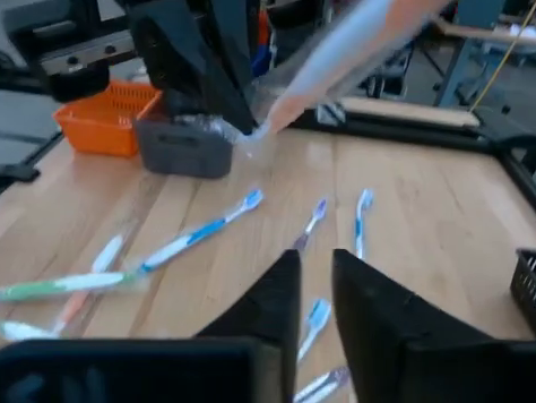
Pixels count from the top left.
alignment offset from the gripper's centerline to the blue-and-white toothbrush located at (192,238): 11.0cm to the left, 12.9cm down.
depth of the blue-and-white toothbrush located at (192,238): 41.4cm.
